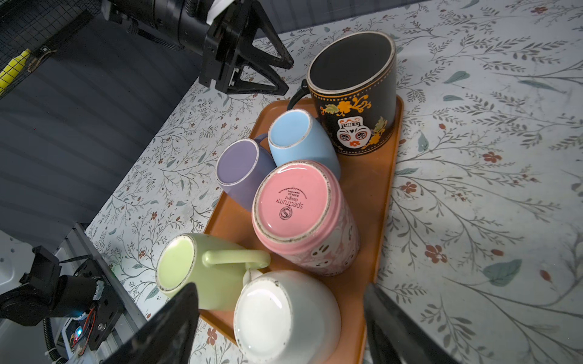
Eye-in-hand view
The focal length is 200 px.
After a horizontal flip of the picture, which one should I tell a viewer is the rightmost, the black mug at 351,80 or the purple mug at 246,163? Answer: the purple mug
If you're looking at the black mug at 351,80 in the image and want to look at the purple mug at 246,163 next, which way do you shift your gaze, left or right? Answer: left
